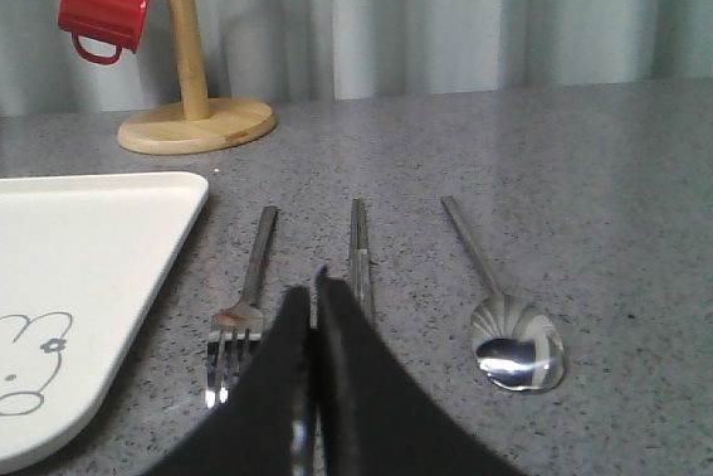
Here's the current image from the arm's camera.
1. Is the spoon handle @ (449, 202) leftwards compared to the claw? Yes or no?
No
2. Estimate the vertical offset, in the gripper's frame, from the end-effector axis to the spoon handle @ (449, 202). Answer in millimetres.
Down by 98 millimetres
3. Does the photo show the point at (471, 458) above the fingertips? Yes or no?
No
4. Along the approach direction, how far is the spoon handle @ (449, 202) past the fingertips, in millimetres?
Roughly 274 millimetres
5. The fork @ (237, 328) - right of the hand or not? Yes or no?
No
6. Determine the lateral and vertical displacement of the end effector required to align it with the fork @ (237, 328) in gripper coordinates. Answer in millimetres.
Left by 34 millimetres / down by 92 millimetres
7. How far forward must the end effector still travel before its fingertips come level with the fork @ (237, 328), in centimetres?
Roughly 12.8 centimetres
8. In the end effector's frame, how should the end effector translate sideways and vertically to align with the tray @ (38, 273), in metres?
Left by 0.156 metres / down by 0.114 metres
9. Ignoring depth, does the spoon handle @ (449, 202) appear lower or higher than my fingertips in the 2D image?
Higher
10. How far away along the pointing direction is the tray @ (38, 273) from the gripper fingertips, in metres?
Roughly 0.209 metres
